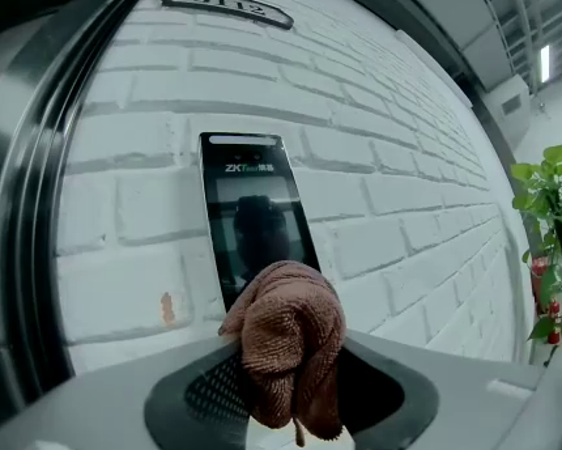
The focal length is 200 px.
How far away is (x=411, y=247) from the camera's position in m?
0.24

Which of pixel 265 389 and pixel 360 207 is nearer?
pixel 265 389

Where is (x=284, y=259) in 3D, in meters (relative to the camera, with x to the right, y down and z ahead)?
(0.002, 0.023, 0.132)

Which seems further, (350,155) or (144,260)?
(350,155)

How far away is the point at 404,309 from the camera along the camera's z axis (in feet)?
0.66

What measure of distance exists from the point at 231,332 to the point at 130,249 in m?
0.09

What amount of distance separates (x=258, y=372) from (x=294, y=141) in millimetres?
208

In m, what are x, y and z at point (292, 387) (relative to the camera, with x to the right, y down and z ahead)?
(0.004, 0.076, 0.075)

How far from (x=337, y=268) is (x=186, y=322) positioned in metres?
0.14

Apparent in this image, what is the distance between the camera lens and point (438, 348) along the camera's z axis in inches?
8.33

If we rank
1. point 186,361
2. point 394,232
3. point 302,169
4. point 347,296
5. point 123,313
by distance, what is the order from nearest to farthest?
point 186,361, point 123,313, point 347,296, point 302,169, point 394,232

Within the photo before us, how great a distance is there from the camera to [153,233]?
0.13 meters

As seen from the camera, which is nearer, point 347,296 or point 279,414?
point 279,414

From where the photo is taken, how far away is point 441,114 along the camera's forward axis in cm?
61.0

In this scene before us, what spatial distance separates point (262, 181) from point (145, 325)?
0.13 m

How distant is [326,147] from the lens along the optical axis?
227 mm

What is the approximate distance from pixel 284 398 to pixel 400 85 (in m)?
0.74

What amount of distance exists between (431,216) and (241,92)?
35.0 centimetres

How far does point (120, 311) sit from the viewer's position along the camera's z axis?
0.342 feet

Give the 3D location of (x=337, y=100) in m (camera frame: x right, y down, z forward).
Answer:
(0.087, -0.198, 0.277)

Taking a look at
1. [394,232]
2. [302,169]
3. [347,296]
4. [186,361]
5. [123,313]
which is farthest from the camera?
[394,232]

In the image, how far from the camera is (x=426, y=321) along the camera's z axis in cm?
21.5

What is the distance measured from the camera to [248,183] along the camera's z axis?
0.14 meters
